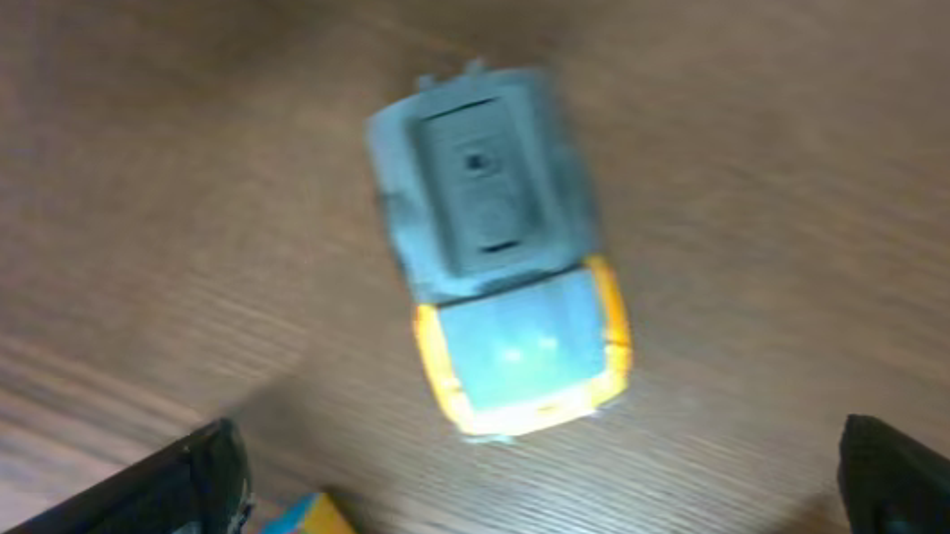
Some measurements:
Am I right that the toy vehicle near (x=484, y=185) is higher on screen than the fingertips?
Yes.
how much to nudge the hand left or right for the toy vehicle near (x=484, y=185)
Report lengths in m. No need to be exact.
Left 0.01 m.
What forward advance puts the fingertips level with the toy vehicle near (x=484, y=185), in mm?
57 mm.
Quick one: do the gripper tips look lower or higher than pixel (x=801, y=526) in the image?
Higher.
